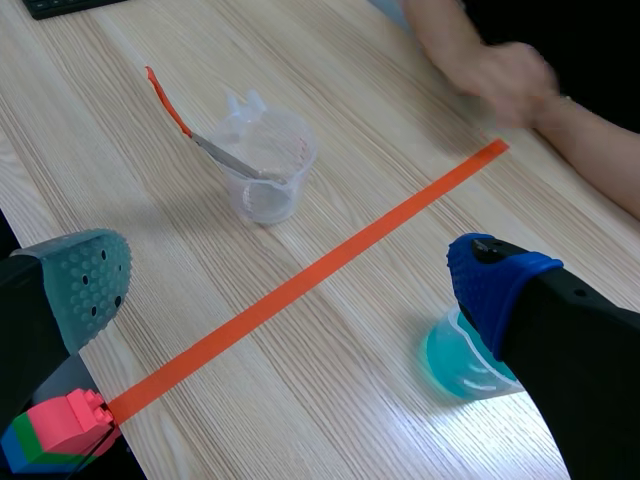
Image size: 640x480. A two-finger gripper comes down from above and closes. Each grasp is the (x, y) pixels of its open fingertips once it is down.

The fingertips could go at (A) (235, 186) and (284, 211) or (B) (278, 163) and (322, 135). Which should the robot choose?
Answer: B

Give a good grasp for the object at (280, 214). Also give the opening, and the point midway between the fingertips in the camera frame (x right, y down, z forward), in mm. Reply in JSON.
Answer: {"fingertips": [[213, 187], [261, 166]], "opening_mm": 52, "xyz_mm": [-85, -60, 380]}

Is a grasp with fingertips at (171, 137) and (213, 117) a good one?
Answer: No

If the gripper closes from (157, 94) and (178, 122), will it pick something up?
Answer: No

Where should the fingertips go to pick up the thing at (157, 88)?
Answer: [[159, 115], [182, 108]]

